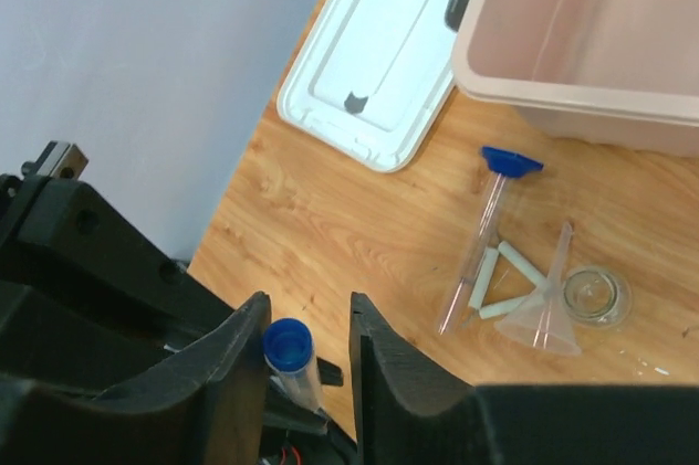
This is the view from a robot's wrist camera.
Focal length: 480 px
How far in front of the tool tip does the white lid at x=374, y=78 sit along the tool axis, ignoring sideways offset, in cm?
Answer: The forward distance from the fingertips along the gripper's pointing direction to the white lid at x=374, y=78 is 40.4 centimeters.
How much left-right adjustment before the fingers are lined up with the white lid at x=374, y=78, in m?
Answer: The horizontal offset in the image from the tool tip to the white lid at x=374, y=78 is 0.055 meters to the right.
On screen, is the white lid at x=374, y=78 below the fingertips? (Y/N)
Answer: N.
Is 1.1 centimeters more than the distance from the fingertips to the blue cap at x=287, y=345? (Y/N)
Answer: N
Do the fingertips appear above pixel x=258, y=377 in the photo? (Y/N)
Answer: Y.
